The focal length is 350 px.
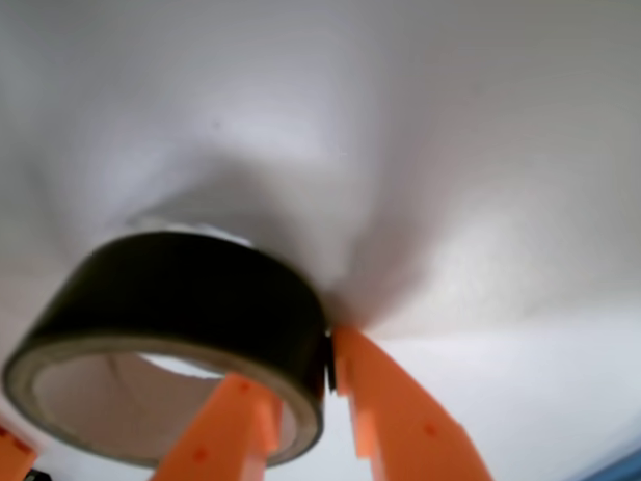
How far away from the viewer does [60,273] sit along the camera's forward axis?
6.8 cm

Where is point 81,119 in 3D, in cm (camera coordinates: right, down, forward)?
(-3.0, -1.5, 4.7)

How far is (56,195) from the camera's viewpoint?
0.182ft

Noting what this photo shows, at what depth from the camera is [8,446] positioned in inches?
5.14

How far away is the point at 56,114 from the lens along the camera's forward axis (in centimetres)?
4.7

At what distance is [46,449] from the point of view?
0.450ft

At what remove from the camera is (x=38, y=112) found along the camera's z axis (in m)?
0.047

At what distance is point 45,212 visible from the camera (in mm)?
58

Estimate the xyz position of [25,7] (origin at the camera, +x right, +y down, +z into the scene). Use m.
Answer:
(-0.032, -0.026, 0.039)

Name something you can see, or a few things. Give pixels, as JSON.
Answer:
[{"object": "dark tape roll", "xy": [169, 291]}]

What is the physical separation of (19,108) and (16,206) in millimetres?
19

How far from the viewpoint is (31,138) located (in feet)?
0.163
